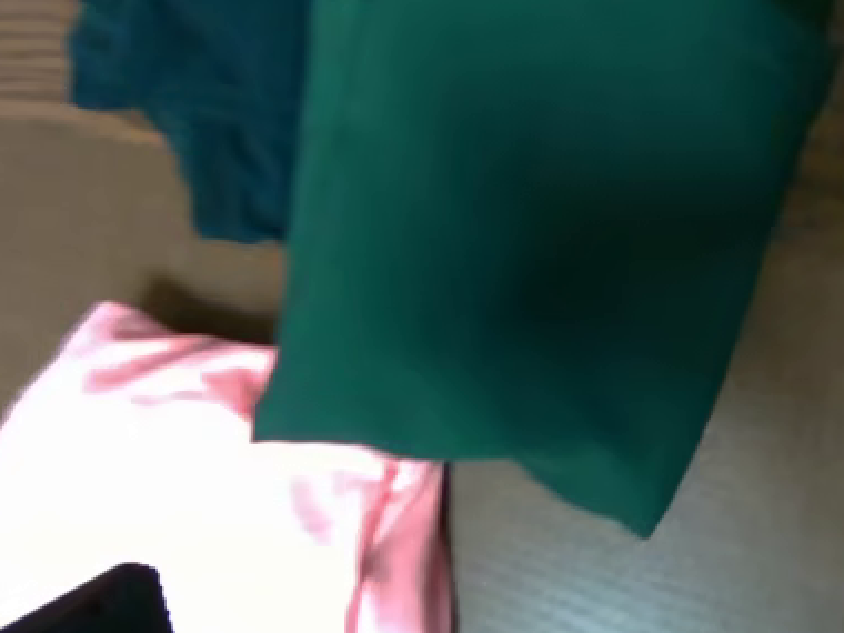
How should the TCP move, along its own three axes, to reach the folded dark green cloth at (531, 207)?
Right 1.1 centimeters / up 2.3 centimeters / forward 10.7 centimeters.
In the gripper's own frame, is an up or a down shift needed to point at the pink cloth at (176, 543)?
Down.
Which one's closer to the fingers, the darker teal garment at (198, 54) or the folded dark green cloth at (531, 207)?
The folded dark green cloth.
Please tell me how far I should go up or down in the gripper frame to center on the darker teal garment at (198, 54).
Up 5.2 centimeters.
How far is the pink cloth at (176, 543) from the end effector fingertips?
16.5 centimeters.
